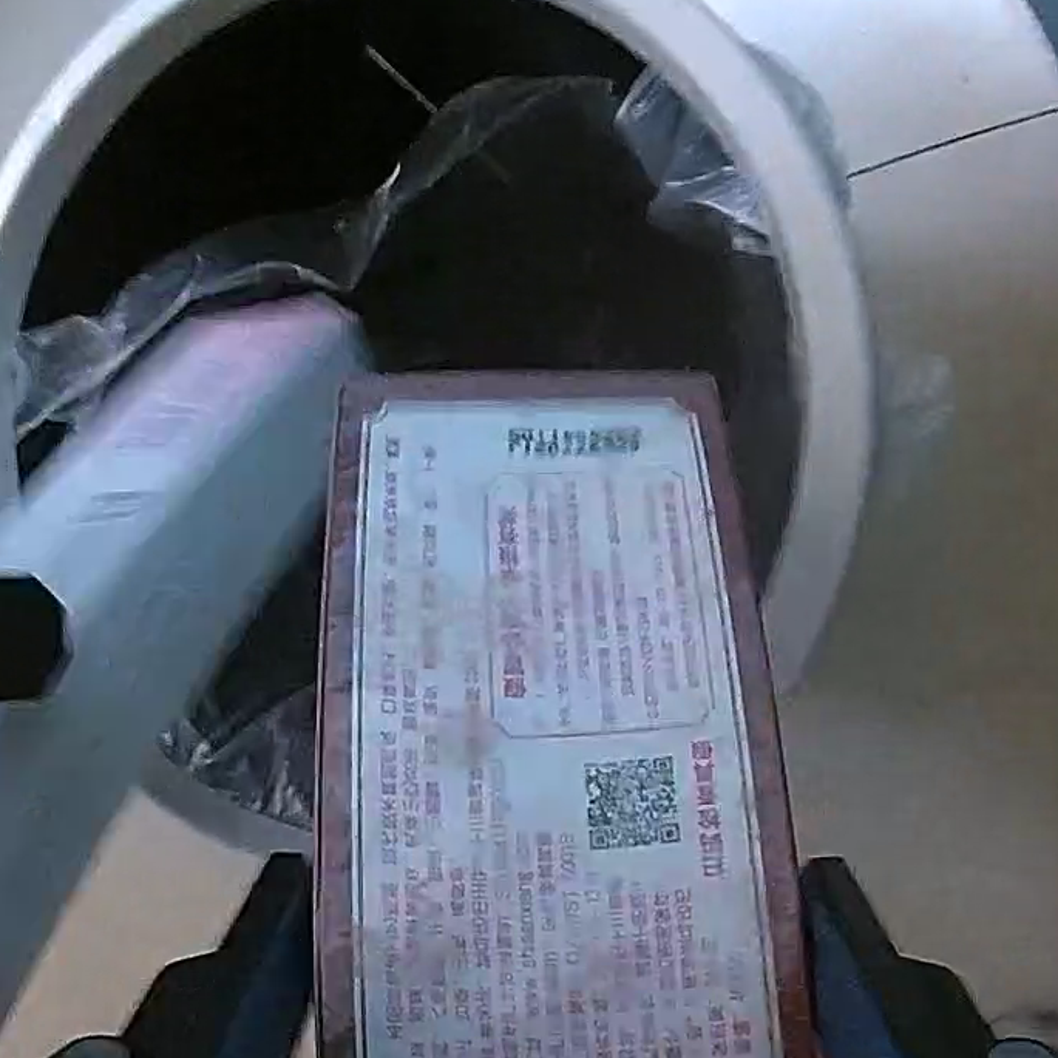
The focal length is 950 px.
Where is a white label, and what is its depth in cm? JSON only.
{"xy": [556, 833], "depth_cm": 11.1}
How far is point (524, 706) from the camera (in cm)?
11.9
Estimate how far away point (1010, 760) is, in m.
0.411
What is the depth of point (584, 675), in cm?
12.2
